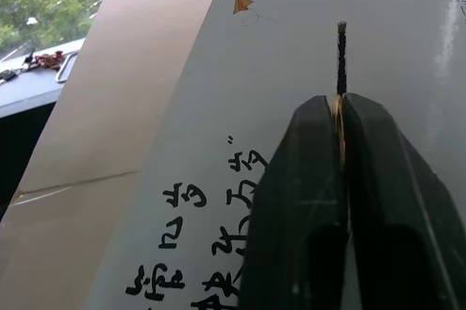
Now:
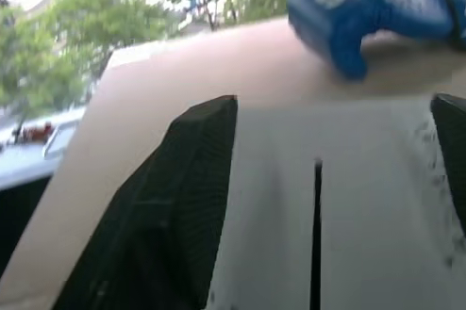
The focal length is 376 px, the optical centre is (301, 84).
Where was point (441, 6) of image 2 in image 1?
out of view
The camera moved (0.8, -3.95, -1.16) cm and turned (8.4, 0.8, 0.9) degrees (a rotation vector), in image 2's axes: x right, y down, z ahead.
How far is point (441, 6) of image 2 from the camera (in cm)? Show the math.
In image 1: out of view, so can't triangulate
Depth ≈ 39.7 cm
